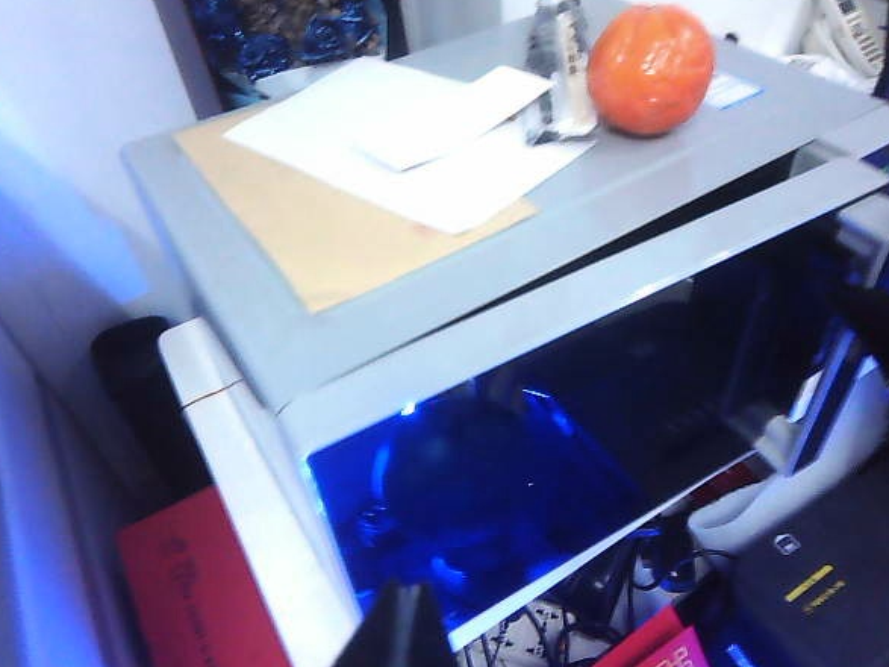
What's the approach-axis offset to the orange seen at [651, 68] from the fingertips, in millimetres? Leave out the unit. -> 360
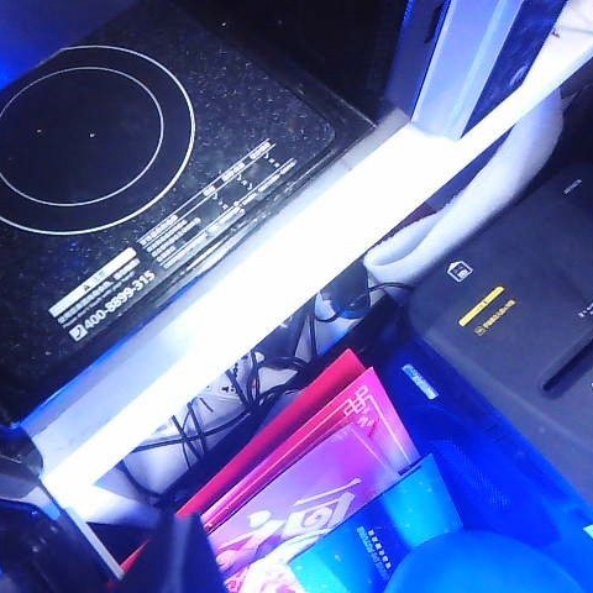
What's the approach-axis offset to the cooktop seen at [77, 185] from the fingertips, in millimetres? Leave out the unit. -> 291
